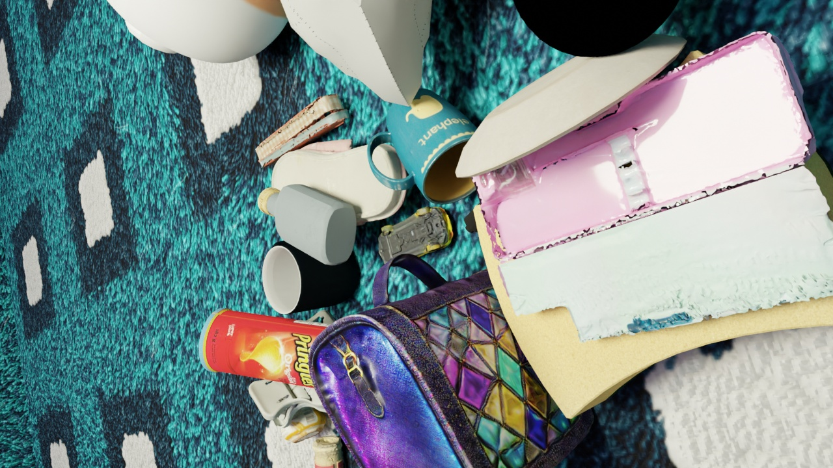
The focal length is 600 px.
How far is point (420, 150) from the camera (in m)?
0.56
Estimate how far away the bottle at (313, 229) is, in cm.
71.1
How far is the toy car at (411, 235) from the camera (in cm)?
67.1
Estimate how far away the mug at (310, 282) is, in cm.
76.6
